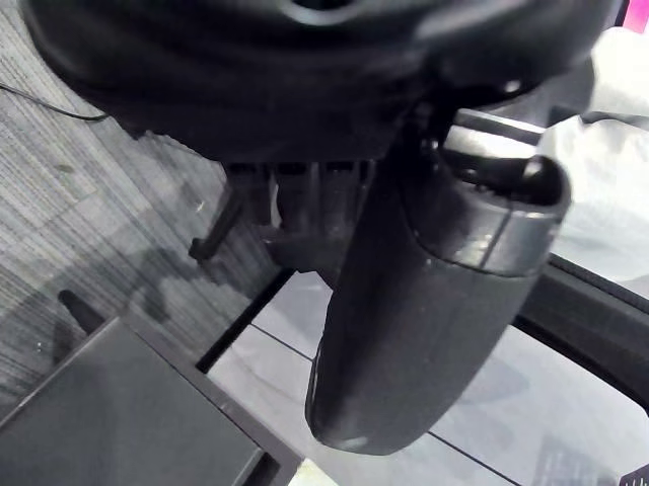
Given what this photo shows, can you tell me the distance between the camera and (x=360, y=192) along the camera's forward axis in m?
0.099

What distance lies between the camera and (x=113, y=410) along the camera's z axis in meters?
0.365

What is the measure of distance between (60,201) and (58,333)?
0.910 ft

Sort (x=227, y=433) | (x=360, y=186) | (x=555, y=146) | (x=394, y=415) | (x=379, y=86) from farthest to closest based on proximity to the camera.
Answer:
1. (x=555, y=146)
2. (x=227, y=433)
3. (x=360, y=186)
4. (x=394, y=415)
5. (x=379, y=86)

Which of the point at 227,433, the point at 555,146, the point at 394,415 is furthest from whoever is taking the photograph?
the point at 555,146

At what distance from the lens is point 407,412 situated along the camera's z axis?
0.235ft

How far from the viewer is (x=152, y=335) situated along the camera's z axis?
1.425 ft

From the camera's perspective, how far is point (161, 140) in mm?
708

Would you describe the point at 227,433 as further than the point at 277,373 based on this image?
No

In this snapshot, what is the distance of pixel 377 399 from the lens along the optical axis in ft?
0.231

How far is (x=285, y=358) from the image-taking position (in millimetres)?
924

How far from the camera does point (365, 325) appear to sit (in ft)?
0.207

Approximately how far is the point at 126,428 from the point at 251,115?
0.425 m

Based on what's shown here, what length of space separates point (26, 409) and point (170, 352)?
0.211 metres

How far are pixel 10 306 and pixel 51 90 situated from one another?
0.402m

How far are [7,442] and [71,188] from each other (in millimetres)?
441

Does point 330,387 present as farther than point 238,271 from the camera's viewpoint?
No

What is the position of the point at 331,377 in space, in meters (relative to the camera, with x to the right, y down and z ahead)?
(-0.002, 0.030, 0.077)

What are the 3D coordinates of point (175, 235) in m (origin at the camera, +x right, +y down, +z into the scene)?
(-0.423, -0.053, 0.793)

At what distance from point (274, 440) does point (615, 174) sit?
522 mm

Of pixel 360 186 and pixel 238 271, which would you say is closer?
pixel 360 186

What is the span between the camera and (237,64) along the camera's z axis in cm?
4.2

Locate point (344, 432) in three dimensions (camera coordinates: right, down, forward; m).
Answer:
(0.001, 0.045, 0.079)
